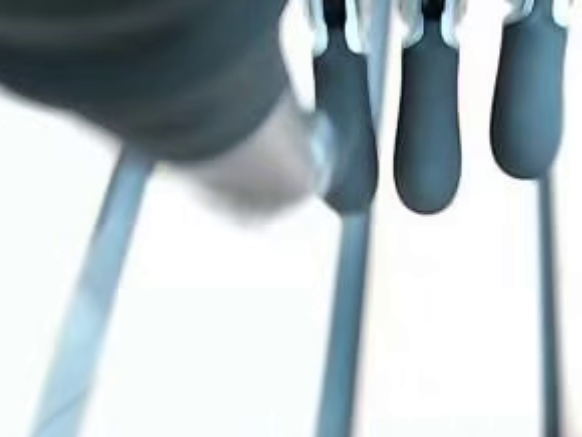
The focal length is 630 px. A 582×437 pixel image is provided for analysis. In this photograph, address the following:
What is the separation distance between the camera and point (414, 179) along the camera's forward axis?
13.2 cm

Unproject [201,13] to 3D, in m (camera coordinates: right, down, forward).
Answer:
(-0.008, -0.020, 0.059)

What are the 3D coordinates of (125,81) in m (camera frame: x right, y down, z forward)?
(-0.016, -0.014, 0.064)

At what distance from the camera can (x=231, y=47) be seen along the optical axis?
0.065 meters

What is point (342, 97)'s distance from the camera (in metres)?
0.128

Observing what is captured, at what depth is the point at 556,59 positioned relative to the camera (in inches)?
4.60

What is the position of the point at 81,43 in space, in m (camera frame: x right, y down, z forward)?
(-0.019, -0.016, 0.059)

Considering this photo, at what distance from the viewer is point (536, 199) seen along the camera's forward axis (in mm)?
253

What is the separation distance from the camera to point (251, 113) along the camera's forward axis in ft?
0.252

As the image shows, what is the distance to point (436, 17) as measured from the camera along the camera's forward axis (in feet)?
0.426

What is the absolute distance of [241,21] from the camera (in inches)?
2.51

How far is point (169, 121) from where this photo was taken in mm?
71
